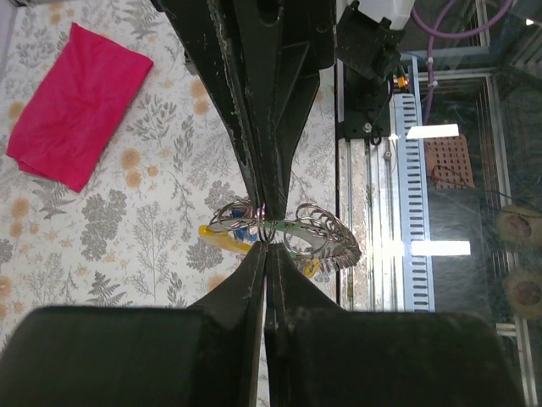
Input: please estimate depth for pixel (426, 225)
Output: 480mm
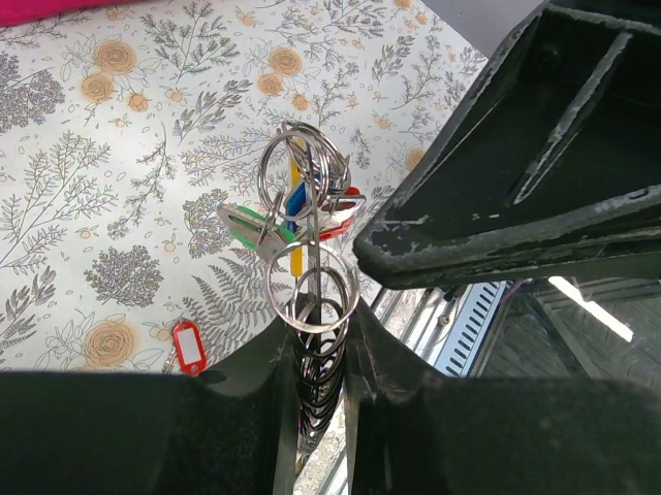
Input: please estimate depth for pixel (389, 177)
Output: 481mm
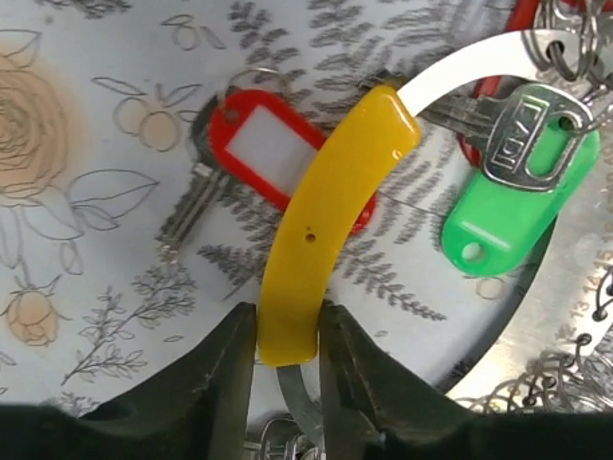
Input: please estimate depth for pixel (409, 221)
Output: 142mm
